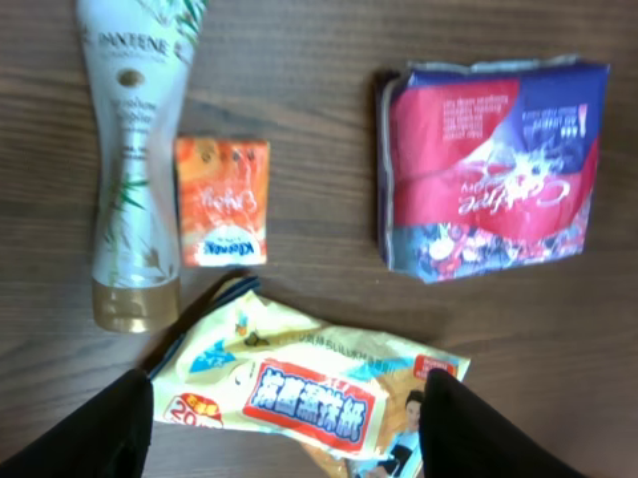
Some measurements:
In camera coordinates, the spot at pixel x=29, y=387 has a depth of 26.7 centimetres.
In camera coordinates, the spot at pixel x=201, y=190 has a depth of 23.2 centimetres.
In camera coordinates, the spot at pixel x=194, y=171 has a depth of 22.9 centimetres.
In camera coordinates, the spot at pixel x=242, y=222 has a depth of 24.4 centimetres.
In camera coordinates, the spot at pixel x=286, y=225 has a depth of 28.7 centimetres.
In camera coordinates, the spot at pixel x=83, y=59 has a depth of 21.7 centimetres.
